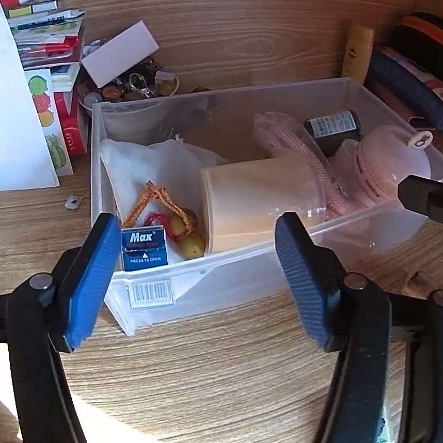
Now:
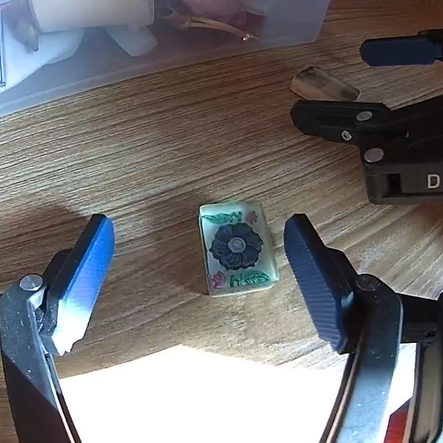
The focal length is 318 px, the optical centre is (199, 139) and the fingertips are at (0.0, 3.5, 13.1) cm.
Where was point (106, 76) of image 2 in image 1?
[256, 287]
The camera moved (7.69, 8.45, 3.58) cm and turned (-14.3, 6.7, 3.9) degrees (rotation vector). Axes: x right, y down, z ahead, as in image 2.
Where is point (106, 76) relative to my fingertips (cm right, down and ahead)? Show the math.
In image 1: (256, 287)
Lens distortion: too large to triangulate
Depth by eye ~ 17.7 cm
Right of the camera ~ -5.4 cm
Down from the camera ~ -3.6 cm
From the fingertips = (right, down, depth) - fingertips = (-5.4, -3.6, 17.7) - (0.0, 3.5, 13.1) = (-5.4, -7.1, 4.6) cm
If I closed now, would that point be between the fingertips? no
